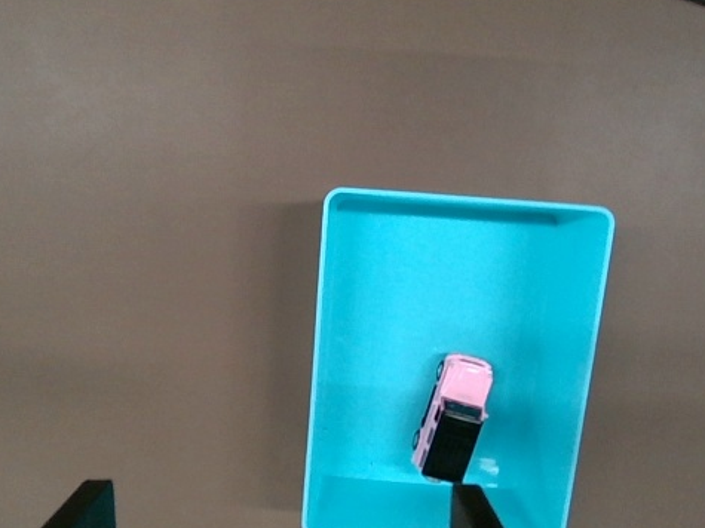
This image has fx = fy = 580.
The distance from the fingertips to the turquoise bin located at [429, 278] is 438 mm.
